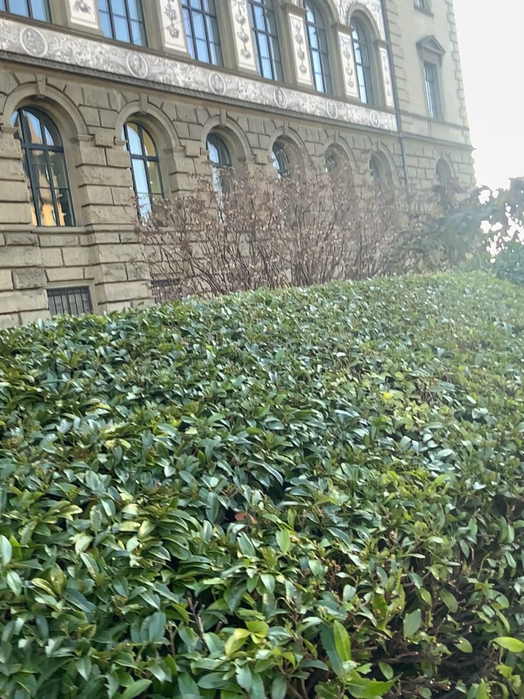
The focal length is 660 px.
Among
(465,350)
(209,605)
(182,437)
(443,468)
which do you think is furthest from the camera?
(465,350)

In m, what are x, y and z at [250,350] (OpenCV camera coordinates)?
(-0.04, 0.00, 2.49)

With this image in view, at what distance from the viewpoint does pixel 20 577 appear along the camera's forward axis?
1386mm

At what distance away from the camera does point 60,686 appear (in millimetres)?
1213

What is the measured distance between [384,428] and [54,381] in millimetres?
1094

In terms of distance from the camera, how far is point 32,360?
214 cm

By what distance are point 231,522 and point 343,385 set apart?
88 centimetres

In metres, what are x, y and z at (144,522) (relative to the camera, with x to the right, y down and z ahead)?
(-0.28, 0.41, 1.59)

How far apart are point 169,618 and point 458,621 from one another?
0.95 meters

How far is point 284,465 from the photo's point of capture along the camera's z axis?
1.95m

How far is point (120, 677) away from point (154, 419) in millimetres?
829

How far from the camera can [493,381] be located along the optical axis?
2.81 meters

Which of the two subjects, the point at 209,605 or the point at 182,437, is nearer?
the point at 209,605

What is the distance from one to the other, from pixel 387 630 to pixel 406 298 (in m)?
2.23

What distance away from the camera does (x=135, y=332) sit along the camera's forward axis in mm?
2452

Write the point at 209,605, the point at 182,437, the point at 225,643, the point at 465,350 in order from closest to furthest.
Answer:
the point at 225,643, the point at 209,605, the point at 182,437, the point at 465,350

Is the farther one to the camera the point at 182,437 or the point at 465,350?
the point at 465,350

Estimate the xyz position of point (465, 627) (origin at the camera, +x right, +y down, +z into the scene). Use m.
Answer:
(0.58, 0.79, 1.90)

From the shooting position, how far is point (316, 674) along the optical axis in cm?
144

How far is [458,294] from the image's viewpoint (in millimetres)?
3934

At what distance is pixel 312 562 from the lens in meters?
1.57

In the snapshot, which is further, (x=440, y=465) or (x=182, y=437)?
(x=440, y=465)

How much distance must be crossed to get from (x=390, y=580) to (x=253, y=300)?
1.74m
